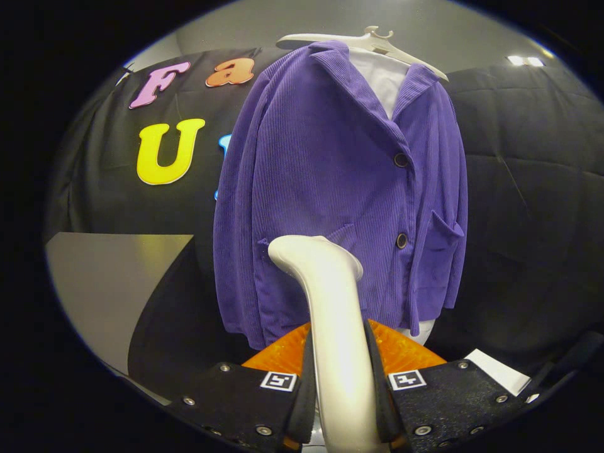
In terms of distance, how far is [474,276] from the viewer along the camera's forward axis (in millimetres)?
534

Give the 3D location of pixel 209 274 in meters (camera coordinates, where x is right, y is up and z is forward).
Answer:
(-0.376, -0.210, 0.747)

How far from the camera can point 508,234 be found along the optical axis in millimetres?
413

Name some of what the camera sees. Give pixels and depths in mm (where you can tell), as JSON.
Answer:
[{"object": "white sheet", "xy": [500, 371]}, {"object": "white shirt", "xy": [383, 75]}, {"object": "garment steamer", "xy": [329, 314], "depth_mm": 111}, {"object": "white hanger", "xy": [367, 41]}, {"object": "grey panel", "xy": [110, 284]}, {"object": "purple corduroy jacket", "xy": [342, 188], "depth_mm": 251}]

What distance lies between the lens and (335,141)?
23.8 centimetres

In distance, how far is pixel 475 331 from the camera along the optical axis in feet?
1.577

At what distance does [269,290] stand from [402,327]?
9.04 inches

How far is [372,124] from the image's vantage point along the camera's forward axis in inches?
8.67

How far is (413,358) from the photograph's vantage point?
7.0 cm

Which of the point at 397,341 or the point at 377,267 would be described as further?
the point at 377,267

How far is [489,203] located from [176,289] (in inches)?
33.69

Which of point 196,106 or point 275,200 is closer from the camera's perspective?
point 275,200

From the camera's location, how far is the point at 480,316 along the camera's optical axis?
47.5cm

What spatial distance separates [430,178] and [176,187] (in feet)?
2.663

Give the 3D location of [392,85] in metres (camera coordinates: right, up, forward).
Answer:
(0.128, 0.267, 0.233)

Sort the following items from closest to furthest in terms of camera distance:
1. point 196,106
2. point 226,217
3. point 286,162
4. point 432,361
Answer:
point 432,361
point 286,162
point 226,217
point 196,106

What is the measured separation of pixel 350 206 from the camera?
0.256 metres

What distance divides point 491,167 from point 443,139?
19.11 inches
